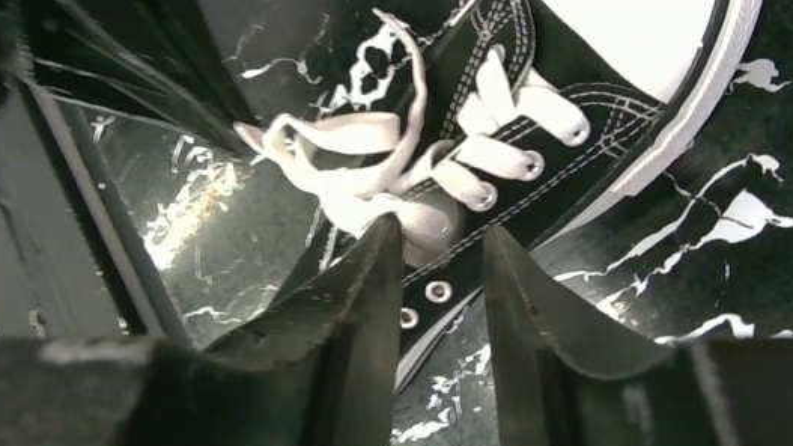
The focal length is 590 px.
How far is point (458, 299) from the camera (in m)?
0.21
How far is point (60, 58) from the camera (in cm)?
20.0
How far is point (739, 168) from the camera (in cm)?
19.6
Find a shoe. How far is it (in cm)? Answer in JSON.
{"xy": [580, 71], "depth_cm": 17.4}
